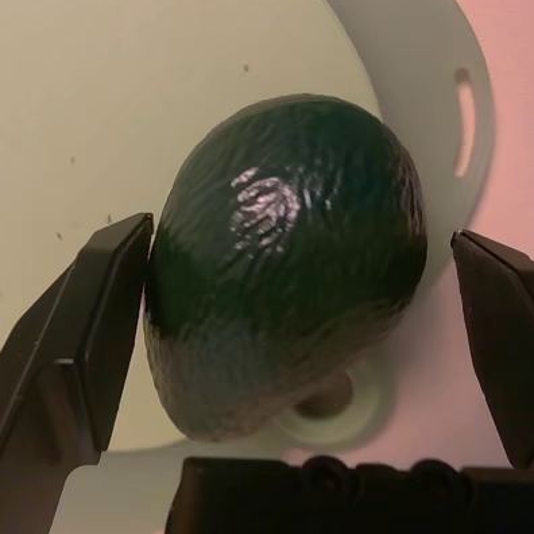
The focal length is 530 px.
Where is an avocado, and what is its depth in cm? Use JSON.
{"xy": [287, 260], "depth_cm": 9.8}
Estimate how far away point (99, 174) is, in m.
0.158
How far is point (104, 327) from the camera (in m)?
0.087
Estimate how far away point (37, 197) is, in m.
0.162
